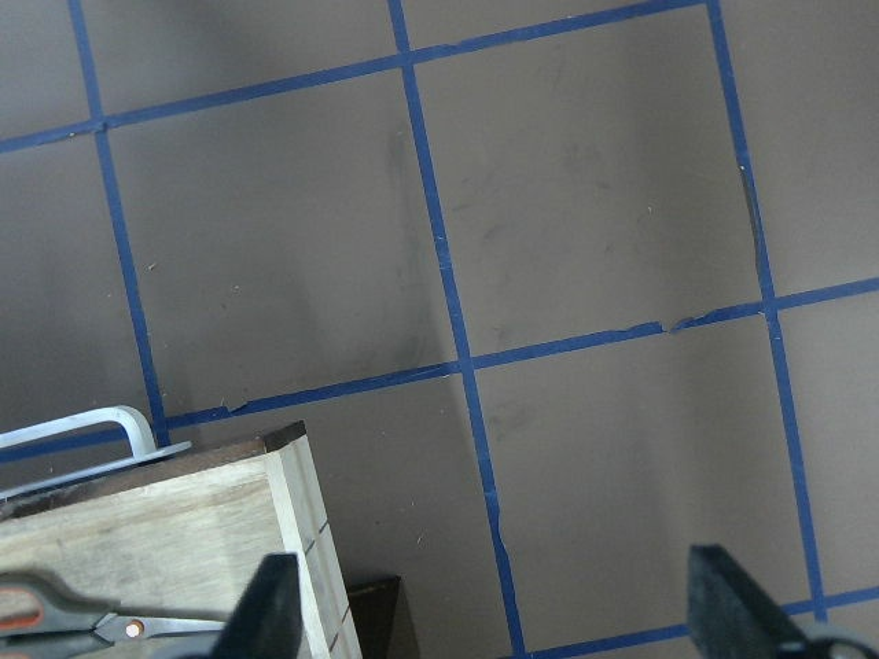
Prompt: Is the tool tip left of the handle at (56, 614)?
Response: Nope.

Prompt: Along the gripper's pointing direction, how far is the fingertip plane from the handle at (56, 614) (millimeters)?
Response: Still 195 millimeters.

